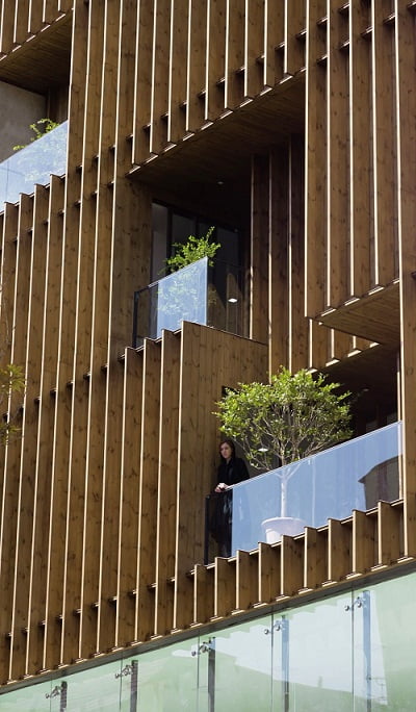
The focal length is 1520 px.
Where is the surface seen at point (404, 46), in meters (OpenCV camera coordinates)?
(2.59, -4.09, 20.05)

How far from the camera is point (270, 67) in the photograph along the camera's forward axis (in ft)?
74.6

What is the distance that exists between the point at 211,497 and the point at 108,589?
96.9 inches

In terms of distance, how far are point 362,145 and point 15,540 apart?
9140 mm

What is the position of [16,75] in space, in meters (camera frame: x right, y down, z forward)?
(-4.04, -5.91, 31.94)

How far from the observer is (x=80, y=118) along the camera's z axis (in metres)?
26.8

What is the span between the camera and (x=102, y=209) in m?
25.6

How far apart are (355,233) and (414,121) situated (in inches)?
64.6

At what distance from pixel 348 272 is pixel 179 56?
6529mm

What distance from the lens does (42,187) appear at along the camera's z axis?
27203 millimetres

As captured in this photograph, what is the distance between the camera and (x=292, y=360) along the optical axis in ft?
74.8

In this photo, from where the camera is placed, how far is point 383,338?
2092 centimetres

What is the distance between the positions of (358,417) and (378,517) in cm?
547

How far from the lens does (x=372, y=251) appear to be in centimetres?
1984

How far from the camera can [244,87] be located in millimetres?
23312

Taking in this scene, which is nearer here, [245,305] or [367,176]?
[367,176]

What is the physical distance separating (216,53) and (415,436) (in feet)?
28.2

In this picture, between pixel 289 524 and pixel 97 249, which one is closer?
pixel 289 524

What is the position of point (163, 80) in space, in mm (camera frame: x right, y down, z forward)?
(-733, -4561, 25125)

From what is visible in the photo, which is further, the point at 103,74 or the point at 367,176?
the point at 103,74

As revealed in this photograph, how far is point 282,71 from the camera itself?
2266 cm
